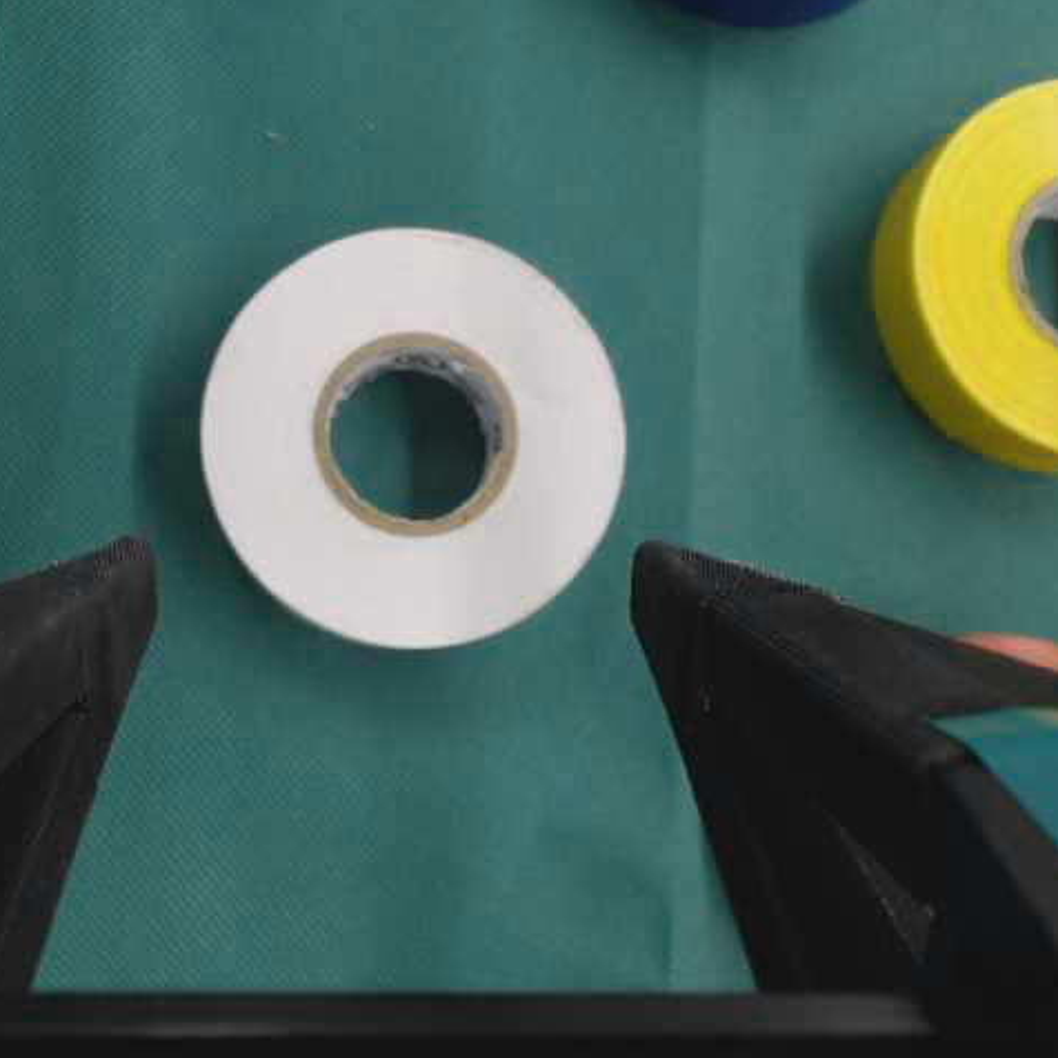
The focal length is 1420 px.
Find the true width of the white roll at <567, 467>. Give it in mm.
76 mm

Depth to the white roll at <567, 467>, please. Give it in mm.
255 mm

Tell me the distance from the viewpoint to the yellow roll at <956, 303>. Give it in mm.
265 mm

